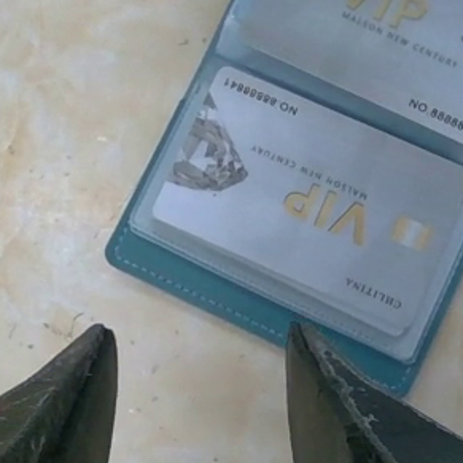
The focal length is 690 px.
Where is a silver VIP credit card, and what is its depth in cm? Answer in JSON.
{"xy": [328, 202], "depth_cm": 21.0}
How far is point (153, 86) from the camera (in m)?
0.23
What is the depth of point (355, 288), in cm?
20.8
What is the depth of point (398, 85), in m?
0.21
